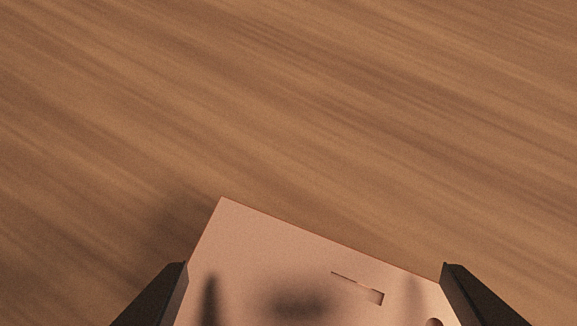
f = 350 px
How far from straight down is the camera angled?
approx. 22 degrees
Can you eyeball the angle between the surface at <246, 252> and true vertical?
approx. 90 degrees
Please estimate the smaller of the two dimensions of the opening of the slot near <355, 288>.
approx. 4 millimeters
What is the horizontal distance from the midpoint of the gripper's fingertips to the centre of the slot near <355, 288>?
approx. 15 millimeters
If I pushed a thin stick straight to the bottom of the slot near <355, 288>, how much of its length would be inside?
approx. 4 millimeters
